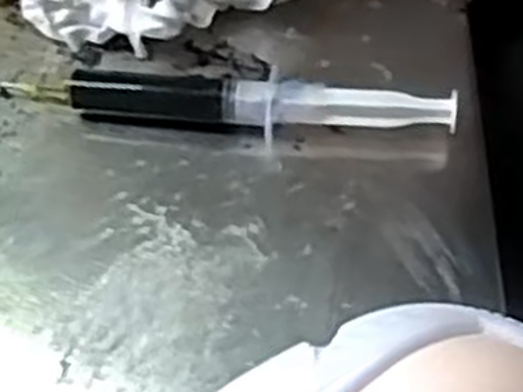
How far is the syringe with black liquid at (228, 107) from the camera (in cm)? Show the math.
Edge pixels: (0, 93), (458, 122)
Actual span ≈ 17.4 cm
Apparent span = √((458 − 0)² + (122 − 93)²) = 459 px
Focal length ≈ 1000 px
Distance = focal length × actual span / apparent span = 1000 × 17.4 / 459 = 37.9 cm
